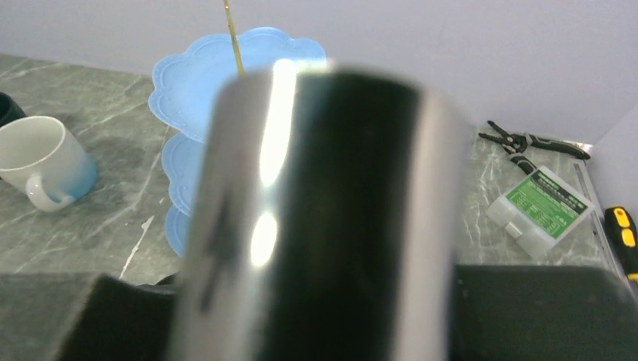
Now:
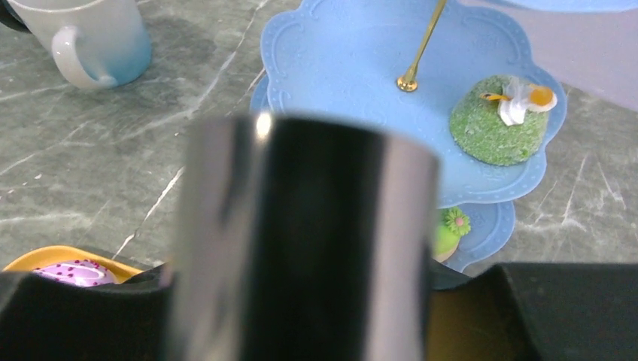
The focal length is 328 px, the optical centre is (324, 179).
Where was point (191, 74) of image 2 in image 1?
[129, 177]
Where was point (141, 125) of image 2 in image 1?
[99, 224]
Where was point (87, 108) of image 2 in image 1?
[56, 222]
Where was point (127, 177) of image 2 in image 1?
[95, 264]
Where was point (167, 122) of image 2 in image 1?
[118, 217]
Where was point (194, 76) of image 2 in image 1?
[132, 178]
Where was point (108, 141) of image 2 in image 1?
[77, 242]
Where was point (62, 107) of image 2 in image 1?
[37, 226]
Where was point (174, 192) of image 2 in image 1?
[132, 264]
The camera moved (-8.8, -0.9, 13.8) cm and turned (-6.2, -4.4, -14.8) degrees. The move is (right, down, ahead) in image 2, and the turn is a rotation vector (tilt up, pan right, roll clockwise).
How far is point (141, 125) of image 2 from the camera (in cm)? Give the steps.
In image 1: (99, 224)
Lens distortion: small
With the camera's turn undone = (99, 224) rotated by (6.2, 4.4, 14.8) degrees = (135, 134)
Parallax in y = 134 - 125 = 9 px, too small to triangulate
Depth by eye: about 31.0 cm
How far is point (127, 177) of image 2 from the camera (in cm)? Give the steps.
In image 1: (95, 264)
Lens distortion: small
With the camera's turn undone = (95, 264) rotated by (6.2, 4.4, 14.8) degrees = (124, 170)
Parallax in y = 170 - 177 = -7 px, too small to triangulate
Depth by eye: about 28.4 cm
